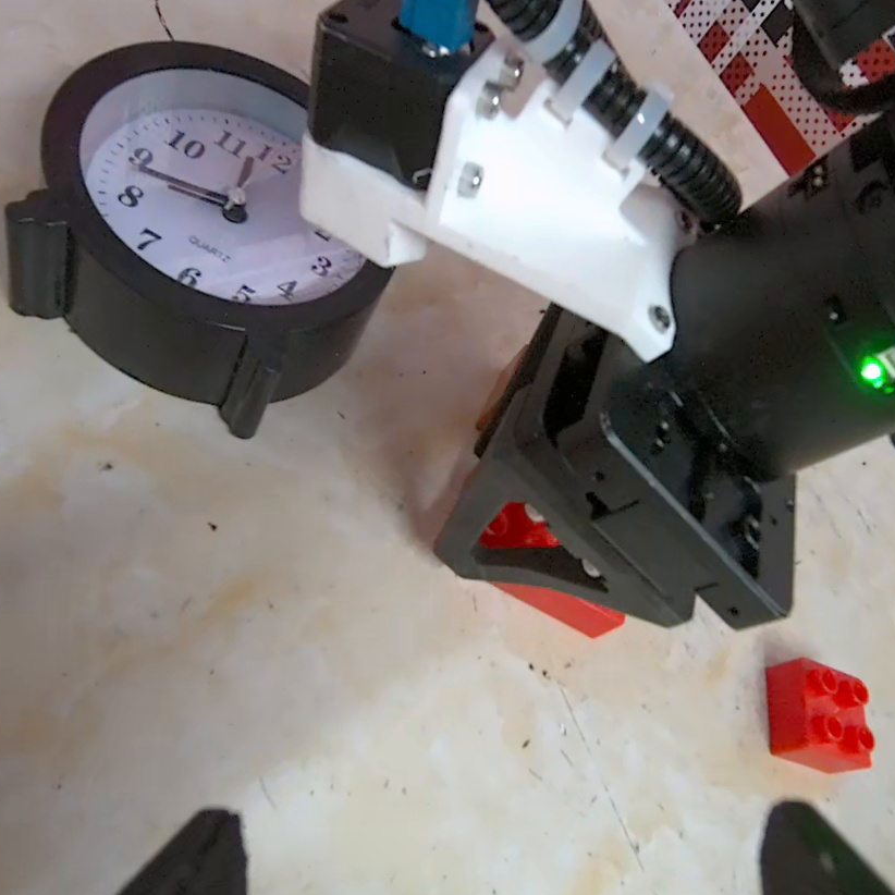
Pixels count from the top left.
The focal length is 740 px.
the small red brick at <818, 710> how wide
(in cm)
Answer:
Roughly 3.8 cm.
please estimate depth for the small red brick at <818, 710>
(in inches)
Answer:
It's roughly 10.7 in from the lens.
